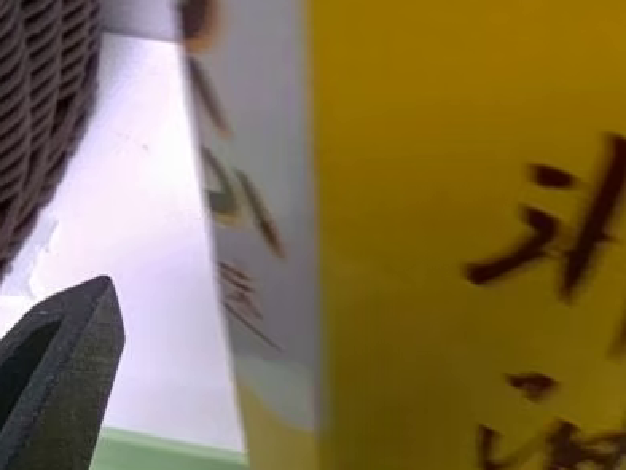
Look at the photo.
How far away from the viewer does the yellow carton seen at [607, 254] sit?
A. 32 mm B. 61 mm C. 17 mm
B

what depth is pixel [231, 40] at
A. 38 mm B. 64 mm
B

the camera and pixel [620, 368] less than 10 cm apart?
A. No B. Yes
B

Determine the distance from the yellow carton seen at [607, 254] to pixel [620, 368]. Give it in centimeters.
1.1 cm.

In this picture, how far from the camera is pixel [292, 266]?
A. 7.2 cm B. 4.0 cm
A

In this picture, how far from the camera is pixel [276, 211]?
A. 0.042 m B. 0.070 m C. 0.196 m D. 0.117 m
B

